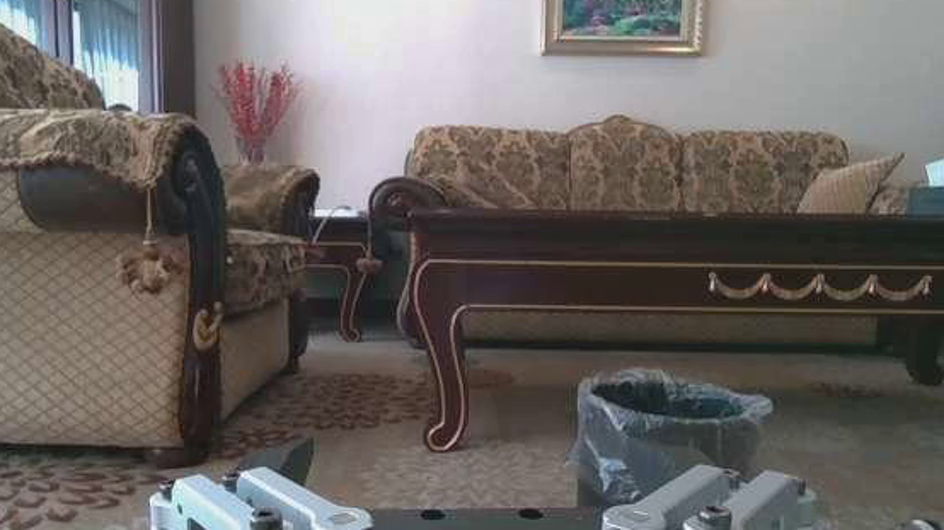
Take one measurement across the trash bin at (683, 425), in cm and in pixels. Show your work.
True size ≈ 23.9 cm
Opposite edges: (575, 445), (771, 410)
Apparent size = sqrt((771 - 575)^2 + (445 - 410)^2) = 199 px
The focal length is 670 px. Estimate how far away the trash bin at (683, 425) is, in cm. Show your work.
Depth = focal length * true size / apparent size = 670 * 23.9 / 199 = 80.5 cm
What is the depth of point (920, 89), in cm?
332.3
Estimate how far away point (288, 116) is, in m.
3.441
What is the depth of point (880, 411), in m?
1.763
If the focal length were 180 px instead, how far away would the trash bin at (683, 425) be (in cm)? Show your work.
Depth = focal length * true size / apparent size = 180 * 23.9 / 199 = 21.6 cm
